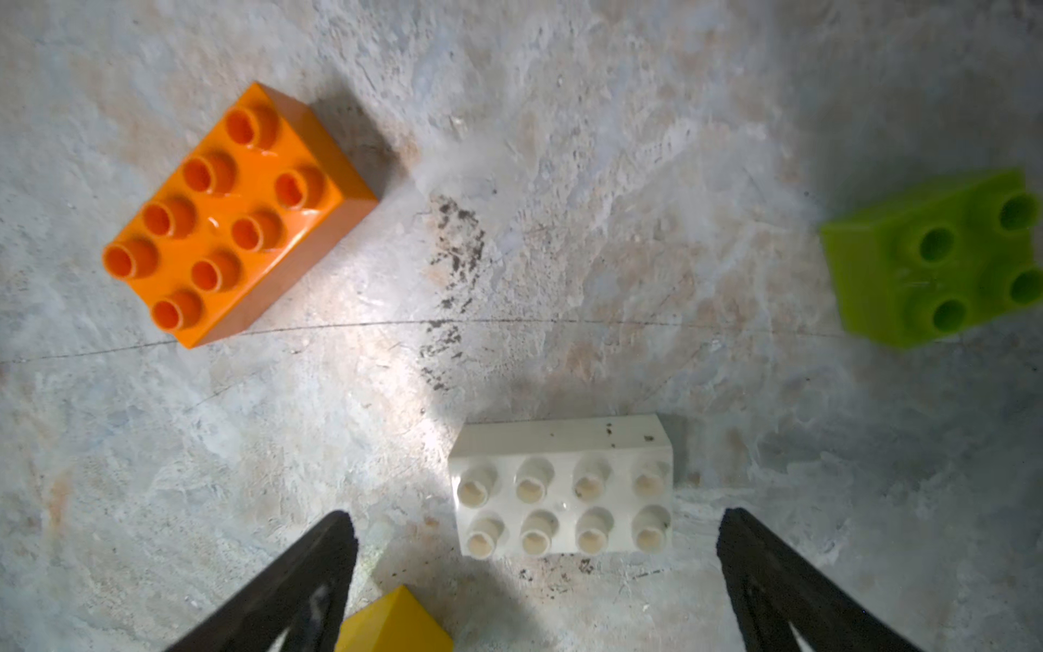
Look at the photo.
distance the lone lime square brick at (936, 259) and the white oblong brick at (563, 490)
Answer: Close to 10.5 centimetres.
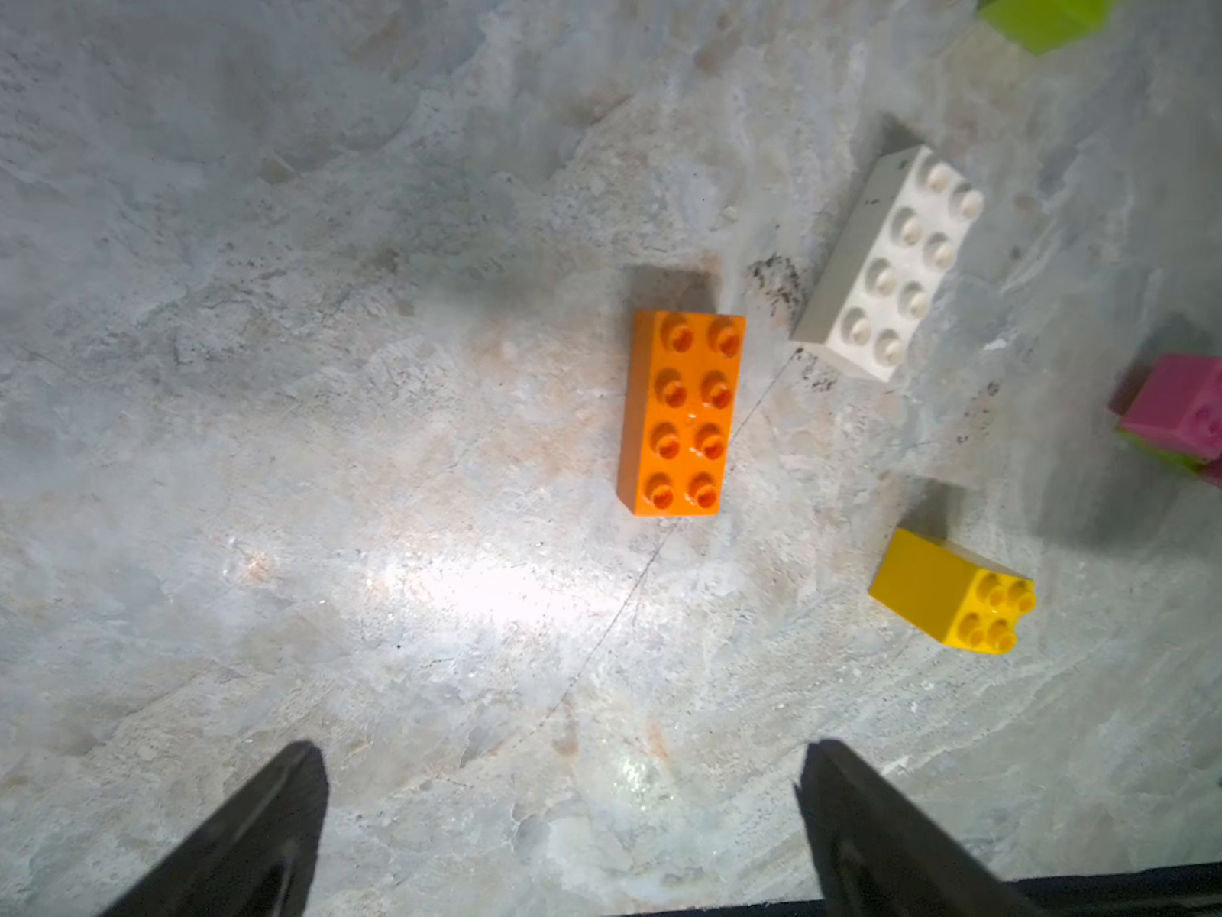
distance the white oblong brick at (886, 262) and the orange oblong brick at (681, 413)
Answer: Close to 8.3 centimetres.
